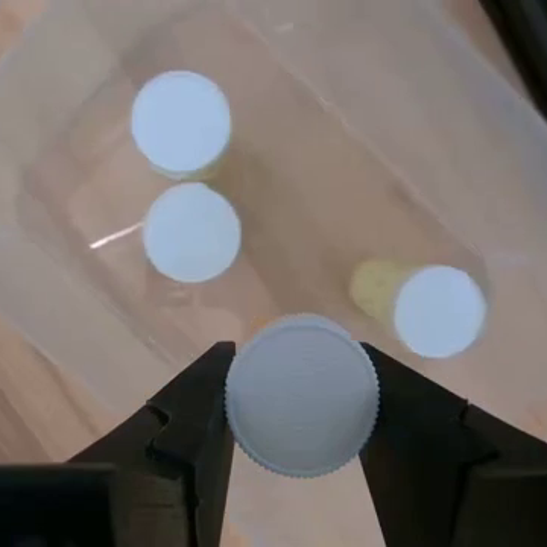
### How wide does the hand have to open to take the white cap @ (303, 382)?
0.025 metres

